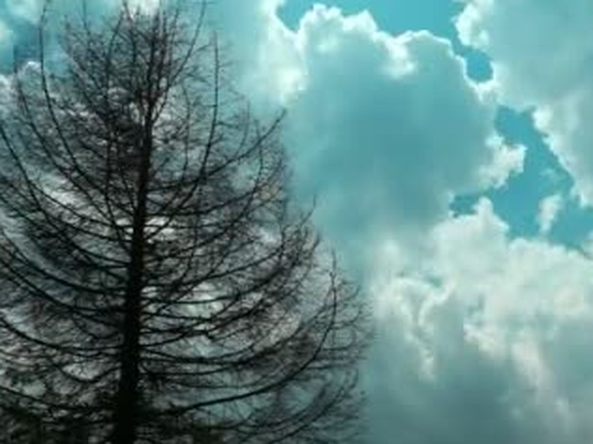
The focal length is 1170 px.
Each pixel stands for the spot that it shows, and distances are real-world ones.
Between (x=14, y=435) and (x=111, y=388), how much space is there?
132cm

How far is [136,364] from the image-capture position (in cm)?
1472

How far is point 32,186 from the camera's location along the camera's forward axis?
1487 cm

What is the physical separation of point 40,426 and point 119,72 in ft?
15.5

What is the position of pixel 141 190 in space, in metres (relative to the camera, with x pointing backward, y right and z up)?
(-15.06, -1.97, 0.40)

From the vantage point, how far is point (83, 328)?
1499 cm

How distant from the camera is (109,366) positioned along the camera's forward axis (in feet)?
49.3

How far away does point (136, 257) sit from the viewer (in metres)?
14.9

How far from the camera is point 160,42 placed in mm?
15994

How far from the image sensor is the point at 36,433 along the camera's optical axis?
47.4ft

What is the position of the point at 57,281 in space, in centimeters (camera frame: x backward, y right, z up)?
(-1482, -299, -75)

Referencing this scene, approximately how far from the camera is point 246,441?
14.9 metres

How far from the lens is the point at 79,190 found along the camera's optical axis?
49.2 ft

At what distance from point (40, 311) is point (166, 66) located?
12.1 feet

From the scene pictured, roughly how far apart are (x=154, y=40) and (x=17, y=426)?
5.38m

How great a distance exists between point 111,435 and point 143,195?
120 inches

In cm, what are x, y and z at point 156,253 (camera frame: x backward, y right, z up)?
(-1497, -177, -41)

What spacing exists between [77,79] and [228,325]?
12.5 ft
